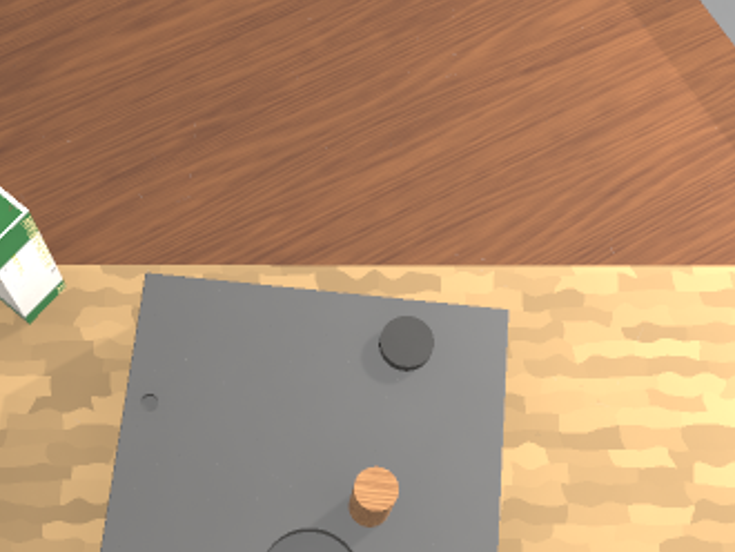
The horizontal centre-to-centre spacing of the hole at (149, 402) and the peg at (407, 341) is 5 inches.
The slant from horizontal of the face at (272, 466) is 0°.
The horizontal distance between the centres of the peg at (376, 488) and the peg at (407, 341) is 3 inches.
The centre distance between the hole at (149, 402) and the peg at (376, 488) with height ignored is 5 inches.
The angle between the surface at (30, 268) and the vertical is 0°.
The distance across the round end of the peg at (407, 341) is 1 inch.
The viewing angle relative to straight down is 23°.
